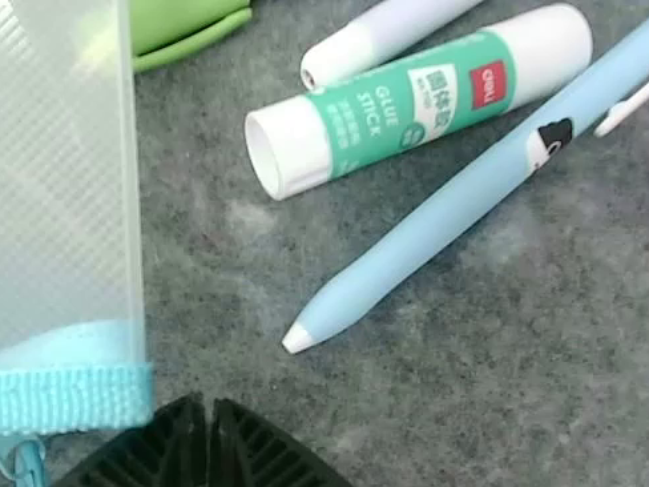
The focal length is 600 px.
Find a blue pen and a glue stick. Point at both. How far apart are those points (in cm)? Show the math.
Blue pen: at (510, 162), depth ≈ 14.9 cm
Glue stick: at (317, 136), depth ≈ 13.9 cm
Offset across the image ≈ 4.9 cm
Depth offset = 14.9 - 13.9 = 1.0 cm
Distance = √(offset across the image² + depth offset²) = √(4.9² + 1.0²) = 5.0 cm
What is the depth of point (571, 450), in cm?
15.1
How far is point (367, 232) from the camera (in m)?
0.147
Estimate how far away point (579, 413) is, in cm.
15.2
